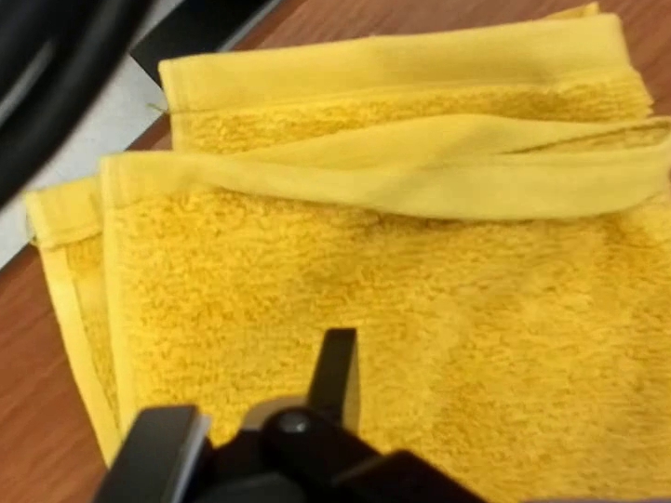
Tell me the distance from the viewpoint to the spot at pixel <231, 171>. Answer: 7.6 in
Distance of the towel at <428, 309> from the lens? Answer: 7.7 in
Find the depth of the spot at pixel <39, 239>. Answer: 8.1 in
Figure out whether the spot at pixel <238, 484> or the spot at pixel <196, 303> is nearer the camera. Answer: The spot at pixel <238, 484>
What's the camera's distance to the spot at pixel <308, 251>? Answer: 7.7 in
Range to the spot at pixel <289, 92>? Answer: 7.7 in
I'd like the distance from the camera to the spot at pixel <479, 152>. Answer: 7.4 in
Work out how far the spot at pixel <196, 303> is from the towel at <428, 309>. Answer: 2.6 in
